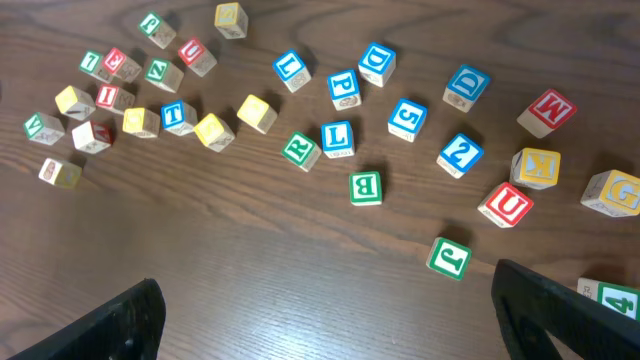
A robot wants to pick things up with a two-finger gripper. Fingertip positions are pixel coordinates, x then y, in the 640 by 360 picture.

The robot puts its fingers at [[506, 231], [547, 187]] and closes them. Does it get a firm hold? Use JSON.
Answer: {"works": false, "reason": "blocked"}

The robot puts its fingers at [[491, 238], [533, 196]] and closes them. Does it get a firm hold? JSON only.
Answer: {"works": true}

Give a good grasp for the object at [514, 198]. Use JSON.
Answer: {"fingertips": [[471, 185], [533, 225]]}

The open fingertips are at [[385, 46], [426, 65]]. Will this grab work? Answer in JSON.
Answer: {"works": false, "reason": "slips"}

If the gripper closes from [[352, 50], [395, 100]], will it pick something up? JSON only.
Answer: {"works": true}

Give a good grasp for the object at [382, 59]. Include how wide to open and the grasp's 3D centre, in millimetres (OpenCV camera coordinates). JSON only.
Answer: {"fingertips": [[350, 57], [402, 89]], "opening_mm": 72, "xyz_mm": [67, -119, 366]}

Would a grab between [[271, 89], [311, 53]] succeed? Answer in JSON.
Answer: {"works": true}

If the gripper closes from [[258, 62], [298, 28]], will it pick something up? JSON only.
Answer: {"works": false, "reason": "misses"}

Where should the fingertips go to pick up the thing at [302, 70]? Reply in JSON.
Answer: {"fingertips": [[277, 88], [312, 61]]}

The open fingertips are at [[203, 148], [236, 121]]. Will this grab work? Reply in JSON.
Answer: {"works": true}

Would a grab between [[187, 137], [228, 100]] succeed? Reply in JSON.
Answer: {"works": false, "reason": "slips"}

